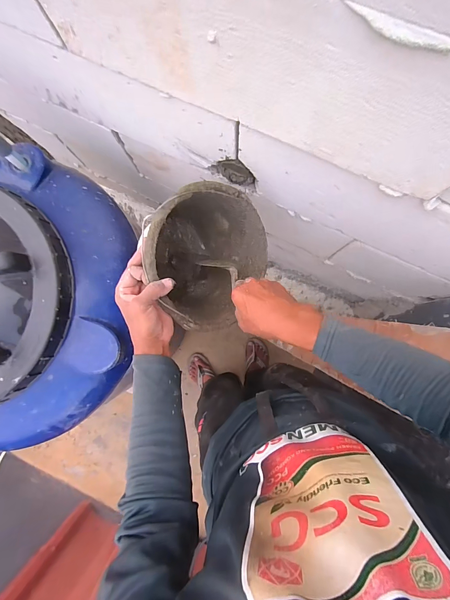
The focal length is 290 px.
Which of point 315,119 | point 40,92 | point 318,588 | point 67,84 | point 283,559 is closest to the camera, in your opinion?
point 318,588

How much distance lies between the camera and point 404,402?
33.7 centimetres

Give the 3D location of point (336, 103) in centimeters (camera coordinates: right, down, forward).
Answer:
(12.5, -22.1, 33.1)

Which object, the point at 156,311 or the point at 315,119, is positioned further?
the point at 156,311

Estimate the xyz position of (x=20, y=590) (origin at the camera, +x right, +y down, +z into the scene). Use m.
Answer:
(-0.602, 0.855, 0.867)

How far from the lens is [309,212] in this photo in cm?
59.7

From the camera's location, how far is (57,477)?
133.7 cm

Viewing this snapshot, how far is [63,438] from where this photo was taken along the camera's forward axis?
136.7 centimetres

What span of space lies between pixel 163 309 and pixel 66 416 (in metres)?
0.343

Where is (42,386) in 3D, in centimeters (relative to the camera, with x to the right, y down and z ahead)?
(-34.6, 16.3, 55.7)

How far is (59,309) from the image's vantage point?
53.3cm

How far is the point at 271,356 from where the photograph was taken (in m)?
1.420

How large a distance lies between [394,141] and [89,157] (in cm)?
92.2

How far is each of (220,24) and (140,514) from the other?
1.792 ft

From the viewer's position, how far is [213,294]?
620 millimetres

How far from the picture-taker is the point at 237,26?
0.988 feet

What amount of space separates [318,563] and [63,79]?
77.4 cm

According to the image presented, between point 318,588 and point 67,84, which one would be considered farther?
point 67,84

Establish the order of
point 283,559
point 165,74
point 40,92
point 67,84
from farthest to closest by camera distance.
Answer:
point 40,92 → point 67,84 → point 165,74 → point 283,559

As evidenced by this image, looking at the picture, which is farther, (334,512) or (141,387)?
(141,387)

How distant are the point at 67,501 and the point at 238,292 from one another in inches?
56.51

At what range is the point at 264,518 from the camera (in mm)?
264

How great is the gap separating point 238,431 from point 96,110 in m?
0.692
